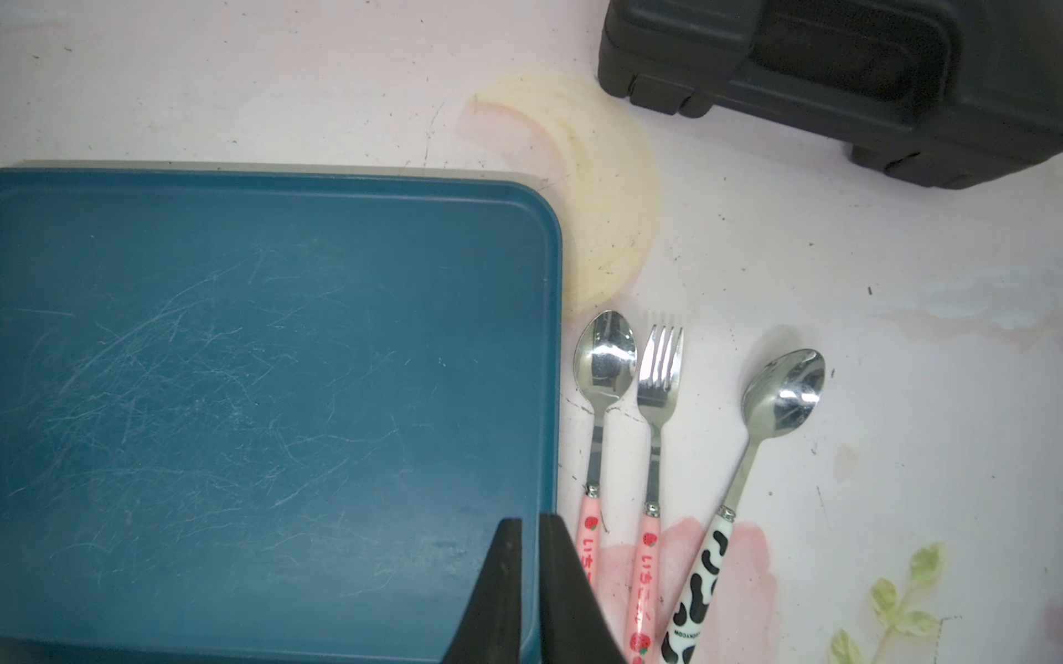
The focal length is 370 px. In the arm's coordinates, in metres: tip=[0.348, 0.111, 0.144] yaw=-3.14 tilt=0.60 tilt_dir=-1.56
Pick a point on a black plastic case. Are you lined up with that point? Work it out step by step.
Black plastic case: pixel (932, 81)
Going straight down, the gripper lands at: (529, 450)
Offset right in the picture ≈ 0.200 m
Offset up in the picture ≈ 0.177 m
Picture right, in the arm's axes = (cos(yaw), sin(yaw)) = (cos(-3.14), sin(-3.14)) = (-1.000, -0.002)
Picture up, in the arm's axes = (-sin(yaw), cos(yaw)) = (0.002, -1.000)
Move = offset right × picture right + offset up × picture up = 0.200 × (-1.000, -0.002) + 0.177 × (0.002, -1.000) = (-0.200, -0.177) m
New position = tip + move = (0.348, 0.111) + (-0.200, -0.177) = (0.148, -0.066) m
Distance to move = √((-0.200)² + (-0.177)²) = 0.267 m
Lined up (within 0.02 m)? 0.267 ≥ 0.02, so no
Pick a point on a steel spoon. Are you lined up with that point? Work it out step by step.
Steel spoon: pixel (780, 397)
Going straight down, the gripper lands at: (529, 450)
Offset right in the picture ≈ 0.141 m
Offset up in the picture ≈ 0.030 m
Picture right, in the arm's axes = (cos(yaw), sin(yaw)) = (cos(-3.14), sin(-3.14)) = (-1.000, -0.002)
Picture up, in the arm's axes = (-sin(yaw), cos(yaw)) = (0.002, -1.000)
Move = offset right × picture right + offset up × picture up = 0.141 × (-1.000, -0.002) + 0.030 × (0.002, -1.000) = (-0.141, -0.030) m
New position = tip + move = (0.348, 0.111) + (-0.141, -0.030) = (0.207, 0.081) m
Distance to move = √((-0.141)² + (-0.030)²) = 0.144 m
Lined up (within 0.02 m)? 0.144 ≥ 0.02, so no
